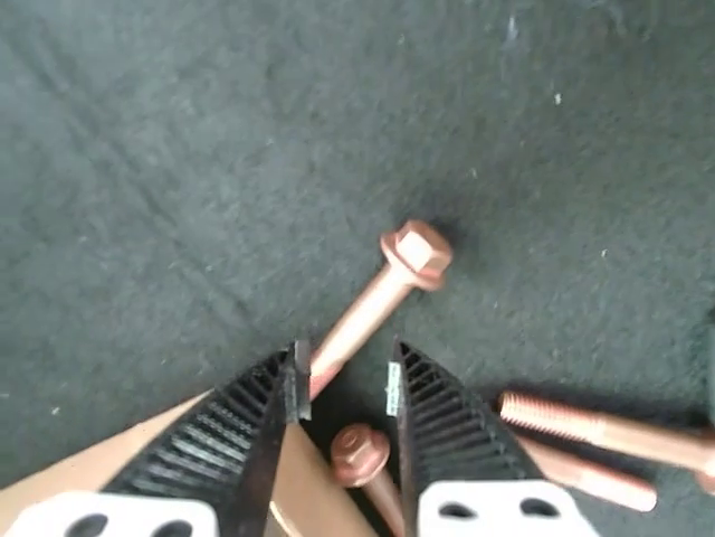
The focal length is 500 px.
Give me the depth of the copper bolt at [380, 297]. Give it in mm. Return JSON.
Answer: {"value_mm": 164}
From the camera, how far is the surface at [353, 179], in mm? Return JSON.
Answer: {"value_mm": 151}
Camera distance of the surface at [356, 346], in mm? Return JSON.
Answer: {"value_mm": 174}
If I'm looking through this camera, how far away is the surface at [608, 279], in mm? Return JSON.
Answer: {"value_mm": 149}
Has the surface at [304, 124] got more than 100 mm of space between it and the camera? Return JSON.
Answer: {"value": true}
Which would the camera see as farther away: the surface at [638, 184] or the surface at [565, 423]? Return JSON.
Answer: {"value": "surface at [565, 423]"}
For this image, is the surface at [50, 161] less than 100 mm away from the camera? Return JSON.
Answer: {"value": false}
